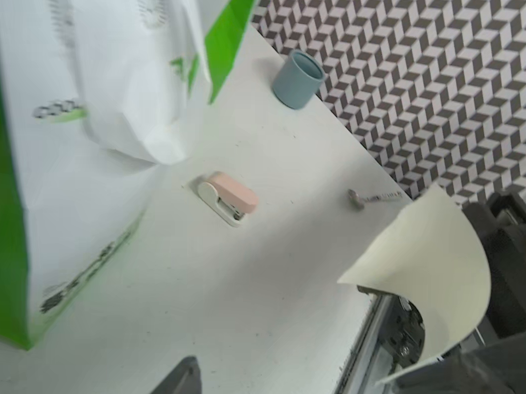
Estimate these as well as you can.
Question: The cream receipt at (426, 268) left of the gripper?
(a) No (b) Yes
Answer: a

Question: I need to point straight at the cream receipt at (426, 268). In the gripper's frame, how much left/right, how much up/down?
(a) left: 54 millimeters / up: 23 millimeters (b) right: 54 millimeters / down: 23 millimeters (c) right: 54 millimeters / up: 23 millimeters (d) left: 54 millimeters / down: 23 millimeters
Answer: b

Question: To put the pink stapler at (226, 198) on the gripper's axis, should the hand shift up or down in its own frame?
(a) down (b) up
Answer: a

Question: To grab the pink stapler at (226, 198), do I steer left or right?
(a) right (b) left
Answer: b

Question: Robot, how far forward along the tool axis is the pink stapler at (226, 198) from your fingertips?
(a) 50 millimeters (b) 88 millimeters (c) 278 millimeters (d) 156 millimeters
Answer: c

